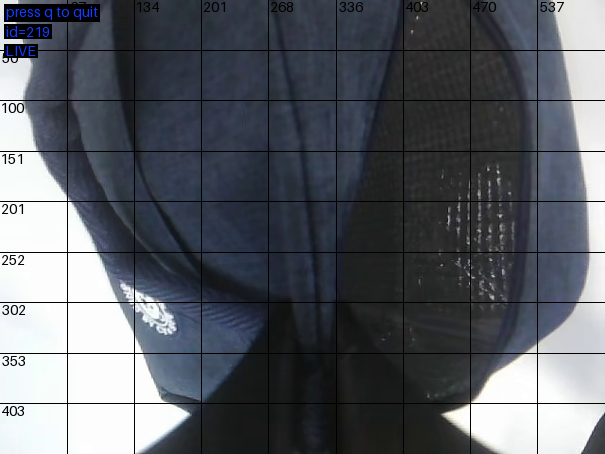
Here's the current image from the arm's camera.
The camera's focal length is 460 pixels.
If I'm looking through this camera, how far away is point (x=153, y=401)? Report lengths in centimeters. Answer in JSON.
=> {"result_cm": 35.4}
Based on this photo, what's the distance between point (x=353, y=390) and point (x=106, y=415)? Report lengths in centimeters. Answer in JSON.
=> {"result_cm": 34.2}
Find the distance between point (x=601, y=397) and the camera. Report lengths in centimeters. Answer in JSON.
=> {"result_cm": 35.2}
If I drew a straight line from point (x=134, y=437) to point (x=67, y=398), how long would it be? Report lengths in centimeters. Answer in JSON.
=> {"result_cm": 5.8}
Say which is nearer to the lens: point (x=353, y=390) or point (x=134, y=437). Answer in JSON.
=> {"result": "point (x=353, y=390)"}
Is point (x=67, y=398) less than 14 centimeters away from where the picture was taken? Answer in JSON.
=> {"result": false}
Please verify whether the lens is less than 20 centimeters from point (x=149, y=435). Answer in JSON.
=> {"result": false}
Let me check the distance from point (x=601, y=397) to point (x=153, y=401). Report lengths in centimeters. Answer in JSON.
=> {"result_cm": 33.7}
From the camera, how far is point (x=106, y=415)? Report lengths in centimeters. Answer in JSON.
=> {"result_cm": 35.5}
